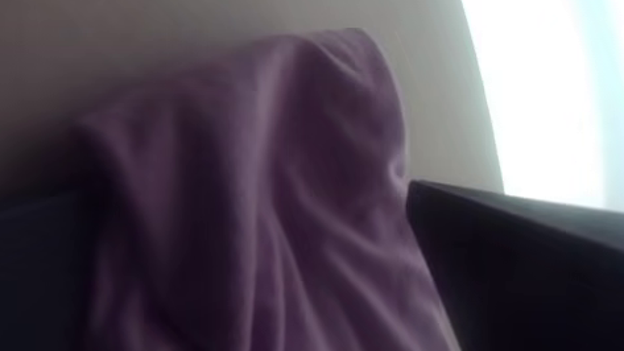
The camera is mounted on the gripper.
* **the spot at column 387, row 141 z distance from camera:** 12.9 cm
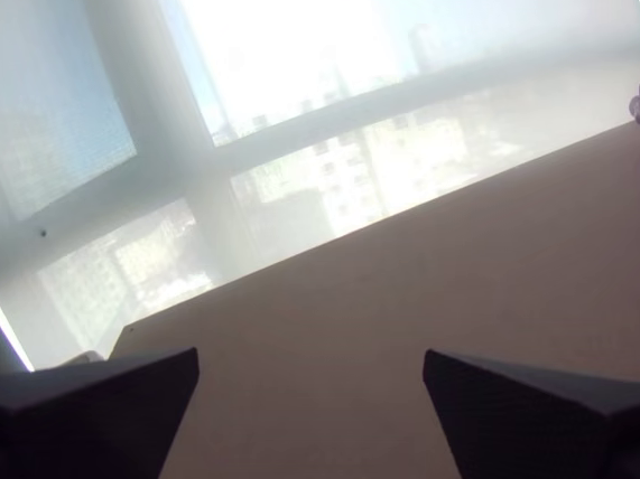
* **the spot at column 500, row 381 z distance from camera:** 6.9 cm
